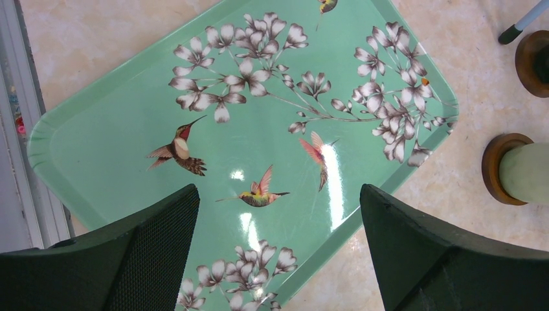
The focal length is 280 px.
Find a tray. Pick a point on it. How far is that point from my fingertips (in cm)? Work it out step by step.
Where the fingertips would meet: at (279, 192), depth ≈ 14.9 cm
Tray: at (319, 106), depth ≈ 34.9 cm
Ahead = object depth − fingertip depth = 34.9 − 14.9 = 20.0 cm
Right of the fingertips ≈ 5.0 cm
Down from the fingertips ≈ -8.0 cm
Total distance = √(ahead² + right² + down²) = √(20.0² + 5.0² + (-8.0)²) = 22.1 cm
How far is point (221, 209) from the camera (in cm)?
31.1
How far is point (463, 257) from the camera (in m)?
0.07
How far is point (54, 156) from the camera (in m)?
0.27
